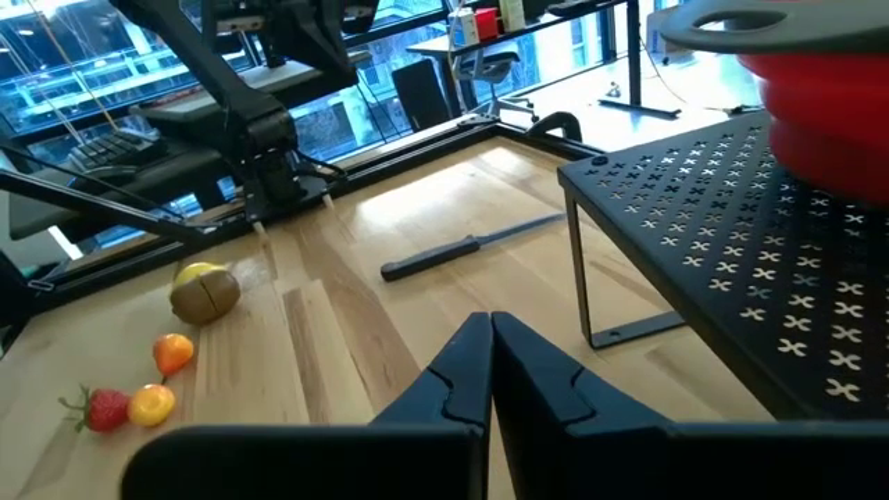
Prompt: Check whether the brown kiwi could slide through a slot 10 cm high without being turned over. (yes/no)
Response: yes

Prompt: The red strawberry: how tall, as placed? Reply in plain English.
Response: It's 2.9 cm tall.

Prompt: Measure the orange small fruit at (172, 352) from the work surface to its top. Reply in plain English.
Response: Its top is 2.7 cm up.

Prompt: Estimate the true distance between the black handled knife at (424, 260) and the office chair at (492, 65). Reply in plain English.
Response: Somewhere around 322.6 cm.

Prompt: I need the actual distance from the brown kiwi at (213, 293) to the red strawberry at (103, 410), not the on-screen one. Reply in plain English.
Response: The distance is about 14.0 cm.

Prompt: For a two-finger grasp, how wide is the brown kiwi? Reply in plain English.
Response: Around 4.6 cm, I'd say.

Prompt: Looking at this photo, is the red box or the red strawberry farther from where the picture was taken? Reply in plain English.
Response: The red box, it's more distant.

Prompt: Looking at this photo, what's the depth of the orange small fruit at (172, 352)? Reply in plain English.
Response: It's roughly 41.0 cm from the lens.

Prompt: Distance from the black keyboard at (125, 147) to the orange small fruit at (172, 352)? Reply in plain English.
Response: They're about 78.7 cm apart.

